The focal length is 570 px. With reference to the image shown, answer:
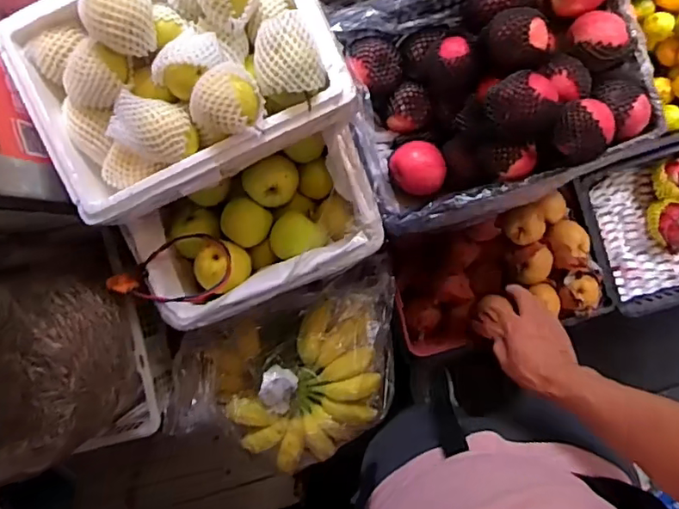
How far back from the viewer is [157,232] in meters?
0.878

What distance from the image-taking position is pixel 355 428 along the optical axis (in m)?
0.962

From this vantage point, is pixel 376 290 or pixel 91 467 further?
pixel 91 467

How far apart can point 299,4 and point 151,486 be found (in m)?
1.421

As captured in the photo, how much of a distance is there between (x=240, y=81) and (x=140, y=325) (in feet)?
1.453

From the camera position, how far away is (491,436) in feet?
2.191

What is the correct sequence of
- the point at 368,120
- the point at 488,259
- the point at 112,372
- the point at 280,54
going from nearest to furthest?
1. the point at 280,54
2. the point at 112,372
3. the point at 368,120
4. the point at 488,259

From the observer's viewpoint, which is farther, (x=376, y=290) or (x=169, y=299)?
(x=376, y=290)

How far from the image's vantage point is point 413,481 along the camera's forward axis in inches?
26.22

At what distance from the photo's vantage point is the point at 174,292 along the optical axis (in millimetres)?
878

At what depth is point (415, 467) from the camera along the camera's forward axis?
679 millimetres

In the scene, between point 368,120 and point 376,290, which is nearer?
point 368,120

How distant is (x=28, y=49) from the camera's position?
749 millimetres

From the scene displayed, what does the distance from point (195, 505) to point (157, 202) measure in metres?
1.207

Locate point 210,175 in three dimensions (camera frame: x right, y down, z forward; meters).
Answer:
(-0.169, -0.103, 0.752)

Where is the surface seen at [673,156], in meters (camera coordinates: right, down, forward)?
(0.764, -0.224, 1.261)

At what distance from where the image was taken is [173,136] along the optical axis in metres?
0.722

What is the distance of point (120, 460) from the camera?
4.977ft

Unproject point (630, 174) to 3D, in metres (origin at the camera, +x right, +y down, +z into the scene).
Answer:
(0.681, -0.188, 1.295)

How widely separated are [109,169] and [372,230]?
361 millimetres

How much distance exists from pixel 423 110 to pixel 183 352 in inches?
23.06

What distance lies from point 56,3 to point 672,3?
3.955 ft

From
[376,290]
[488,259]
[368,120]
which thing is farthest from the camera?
[488,259]
